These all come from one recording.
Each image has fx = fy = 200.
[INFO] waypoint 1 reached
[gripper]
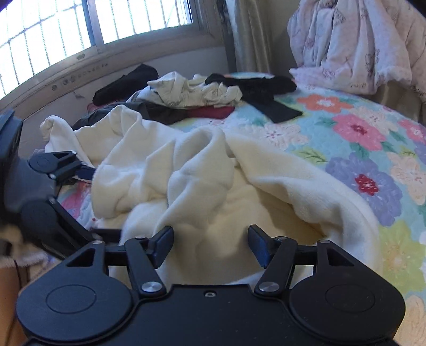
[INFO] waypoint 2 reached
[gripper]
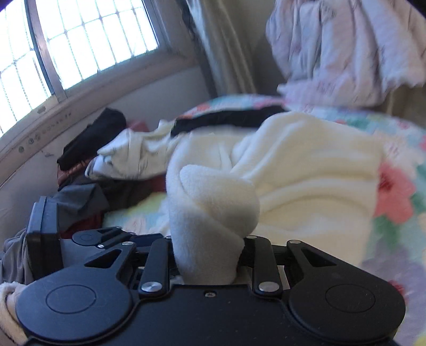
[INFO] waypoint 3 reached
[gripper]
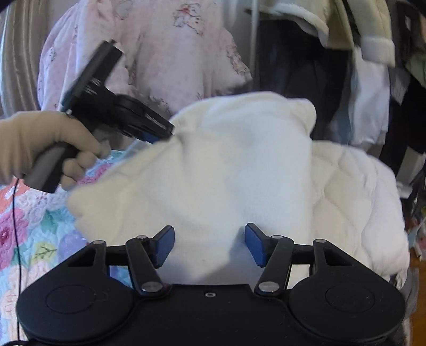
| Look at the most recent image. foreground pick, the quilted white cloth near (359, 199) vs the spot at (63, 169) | the spot at (63, 169) |
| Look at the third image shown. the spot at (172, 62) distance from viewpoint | 487 millimeters |
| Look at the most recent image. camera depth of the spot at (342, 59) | 457 millimeters |
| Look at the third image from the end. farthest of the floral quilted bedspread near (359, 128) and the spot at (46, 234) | the floral quilted bedspread near (359, 128) |
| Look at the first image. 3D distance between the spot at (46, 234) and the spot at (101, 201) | 82 millimeters |
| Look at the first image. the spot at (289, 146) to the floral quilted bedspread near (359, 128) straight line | 235 millimeters |
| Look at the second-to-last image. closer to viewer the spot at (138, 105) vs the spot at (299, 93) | the spot at (299, 93) |
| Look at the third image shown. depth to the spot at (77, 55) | 376 millimeters |
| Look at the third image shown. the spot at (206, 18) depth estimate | 461 millimeters |
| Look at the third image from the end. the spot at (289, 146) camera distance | 371 millimeters |
